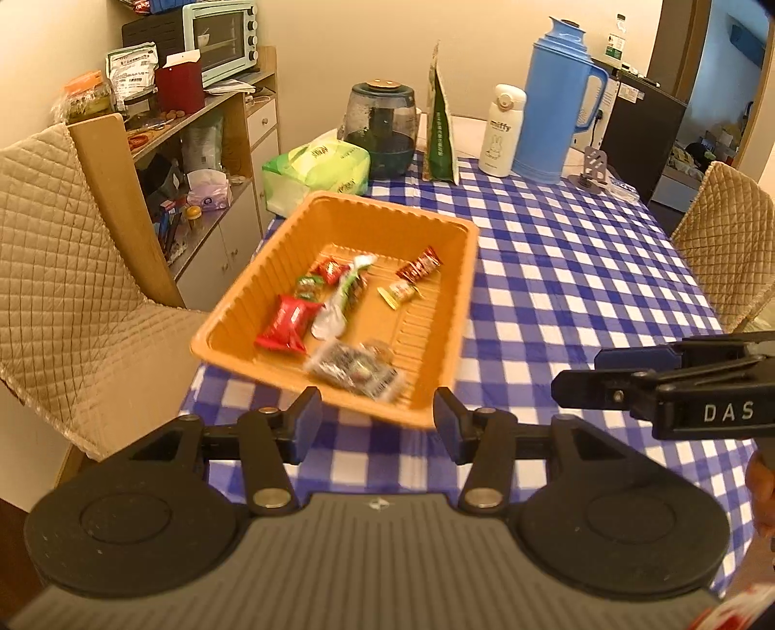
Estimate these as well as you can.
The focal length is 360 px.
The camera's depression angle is 48 deg.
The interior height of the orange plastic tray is 0.066 m.
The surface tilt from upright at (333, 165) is 55 deg.
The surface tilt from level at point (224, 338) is 74 deg.
